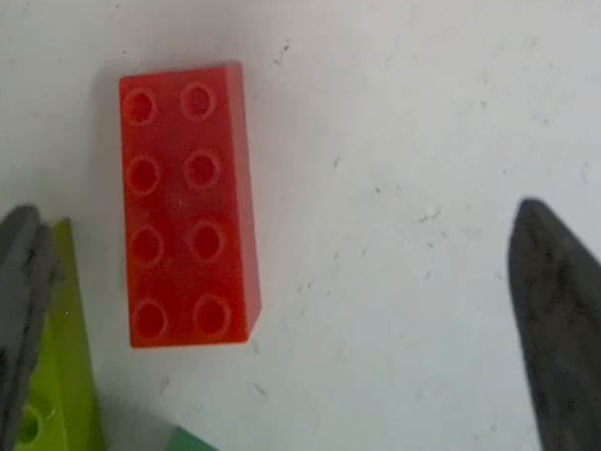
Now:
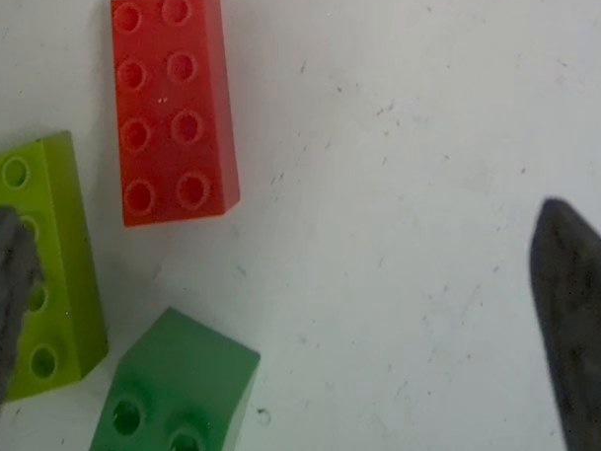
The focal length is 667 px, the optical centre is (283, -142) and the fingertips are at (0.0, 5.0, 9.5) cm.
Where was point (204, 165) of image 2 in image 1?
[225, 287]
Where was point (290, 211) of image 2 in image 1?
[318, 327]
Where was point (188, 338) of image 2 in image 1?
out of view
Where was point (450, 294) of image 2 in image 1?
[498, 434]
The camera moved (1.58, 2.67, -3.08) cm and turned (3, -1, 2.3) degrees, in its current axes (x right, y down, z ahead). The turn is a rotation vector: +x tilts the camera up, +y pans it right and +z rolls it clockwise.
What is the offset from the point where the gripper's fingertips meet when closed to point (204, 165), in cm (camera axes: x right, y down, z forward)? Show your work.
In image 1: (225, 287)
Lens distortion: small
Without the rotation = (225, 287) rotated by (-3, 1, -2.3) degrees = (253, 339)
Parallax in y = 339 − 165 = 174 px
Pixels from centre = 339 − (-142) = 481 px
Depth = (focal length × move down − pixels from centre × move ahead) ÷ parallax = (667 × 2.67 − 481 × (-3.08)) ÷ 174 = (1780.89 − (-1481.48)) ÷ 174 = 3262.37 ÷ 174 = 18.7 cm
Right of the camera ≈ -2.2 cm
Down from the camera ≈ 8.1 cm
From the fingertips = (right, down, depth) − fingertips = (-2.2, 8.1, 18.7) − (0.0, 5.0, 9.5) = (-2.2, 3.1, 9.2) cm
If I closed now, would that point be between the fingertips? no
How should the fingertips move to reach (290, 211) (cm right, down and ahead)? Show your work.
In image 1: (318, 327)
Lens distortion: small
Without the rotation = (318, 327) rotated by (-3, 1, -2.3) degrees = (352, 380)
Parallax in y = 380 − 211 = 169 px
Pixels from centre = 380 − (-142) = 522 px
Depth = (focal length × move down − pixels from centre × move ahead) ÷ parallax = (667 × 2.67 − 522 × (-3.08)) ÷ 169 = (1780.89 − (-1607.76)) ÷ 169 = 3388.65 ÷ 169 = 20.1 cm
Right of the camera ≈ 0.2 cm
Down from the camera ≈ 10.0 cm
From the fingertips = (right, down, depth) − fingertips = (0.2, 10.0, 20.1) − (0.0, 5.0, 9.5) = (0.2, 5.0, 10.6) cm
If I closed now, would that point be between the fingertips? no
